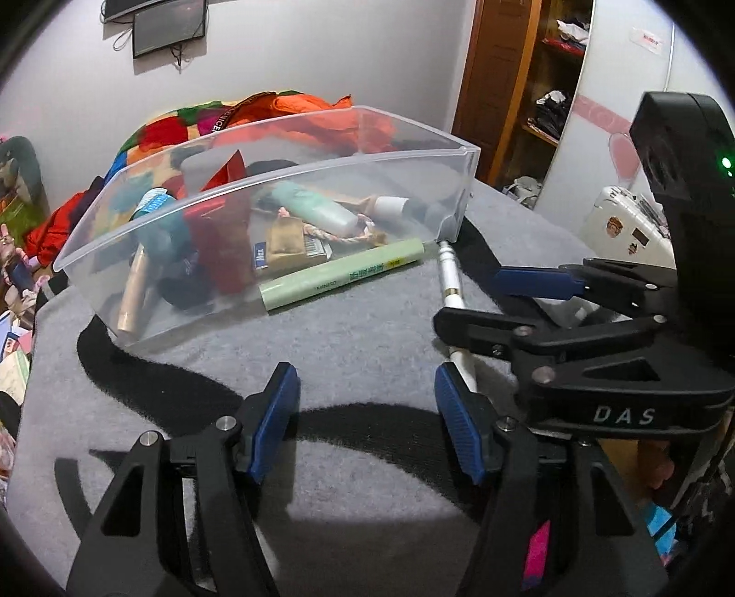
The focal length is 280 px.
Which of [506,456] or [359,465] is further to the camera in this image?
[359,465]

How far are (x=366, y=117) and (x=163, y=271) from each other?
0.237 metres

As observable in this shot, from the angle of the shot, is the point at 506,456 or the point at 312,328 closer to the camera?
the point at 506,456

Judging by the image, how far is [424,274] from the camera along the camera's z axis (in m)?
0.178

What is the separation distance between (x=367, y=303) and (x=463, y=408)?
0.288ft

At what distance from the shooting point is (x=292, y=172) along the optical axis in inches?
4.51

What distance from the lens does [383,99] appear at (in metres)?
1.688

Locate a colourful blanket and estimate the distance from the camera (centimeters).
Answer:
(155, 133), 50.7 centimeters

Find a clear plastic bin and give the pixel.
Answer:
(414, 153)

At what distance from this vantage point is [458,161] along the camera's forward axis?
0.497 feet

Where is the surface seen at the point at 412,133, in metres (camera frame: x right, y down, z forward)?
(0.036, -0.132, 0.198)

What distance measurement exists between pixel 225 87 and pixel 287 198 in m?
1.671

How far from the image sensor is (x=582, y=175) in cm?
86.8

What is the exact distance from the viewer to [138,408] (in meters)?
0.099

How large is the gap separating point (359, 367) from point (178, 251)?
0.103 meters

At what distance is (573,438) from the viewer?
2.47 inches

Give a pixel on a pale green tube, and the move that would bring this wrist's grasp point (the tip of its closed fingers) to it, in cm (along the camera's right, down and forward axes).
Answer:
(342, 276), offset (-1.4, -4.6, 2.8)

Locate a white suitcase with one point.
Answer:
(629, 229)

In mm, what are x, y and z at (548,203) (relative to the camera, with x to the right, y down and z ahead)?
(866, -447, 1101)

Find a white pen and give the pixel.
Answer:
[452,284]

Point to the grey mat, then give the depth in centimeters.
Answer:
[359,339], 14.1 centimeters

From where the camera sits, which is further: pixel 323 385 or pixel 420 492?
pixel 323 385

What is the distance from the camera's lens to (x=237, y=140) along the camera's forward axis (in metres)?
0.209
